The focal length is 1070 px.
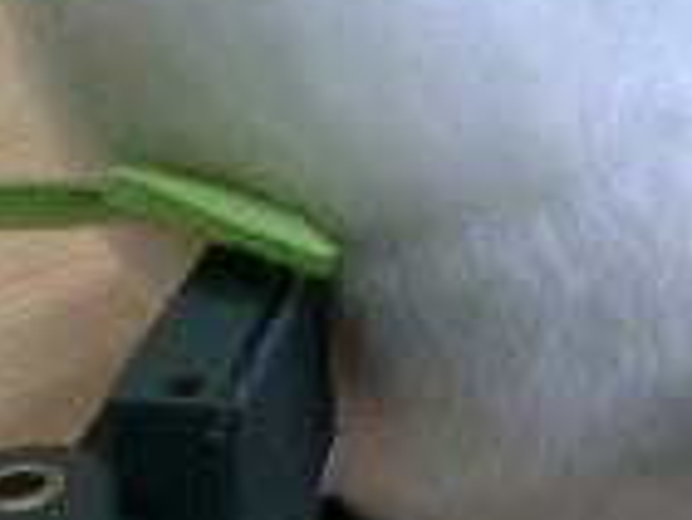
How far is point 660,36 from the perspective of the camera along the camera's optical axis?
0.099 meters

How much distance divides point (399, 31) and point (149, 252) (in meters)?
0.041

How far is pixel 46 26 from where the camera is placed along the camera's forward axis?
10.1cm

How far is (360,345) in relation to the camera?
0.100m

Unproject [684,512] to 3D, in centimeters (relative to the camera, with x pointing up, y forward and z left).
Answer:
(-2.6, 10.5, -3.5)

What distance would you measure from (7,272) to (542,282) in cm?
13.1

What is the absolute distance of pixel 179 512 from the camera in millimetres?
74

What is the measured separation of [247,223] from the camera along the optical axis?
0.308 feet

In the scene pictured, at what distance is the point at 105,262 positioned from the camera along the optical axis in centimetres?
20.5

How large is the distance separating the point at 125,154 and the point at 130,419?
37 millimetres

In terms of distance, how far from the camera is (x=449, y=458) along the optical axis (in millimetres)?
102

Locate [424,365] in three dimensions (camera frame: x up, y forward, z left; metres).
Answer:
(-0.010, 0.098, -0.007)

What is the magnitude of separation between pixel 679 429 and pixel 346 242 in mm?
35

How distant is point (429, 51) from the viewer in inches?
3.41

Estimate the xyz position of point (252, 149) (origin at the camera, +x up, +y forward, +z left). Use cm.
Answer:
(1.0, 9.5, 0.8)

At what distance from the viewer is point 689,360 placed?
0.306ft
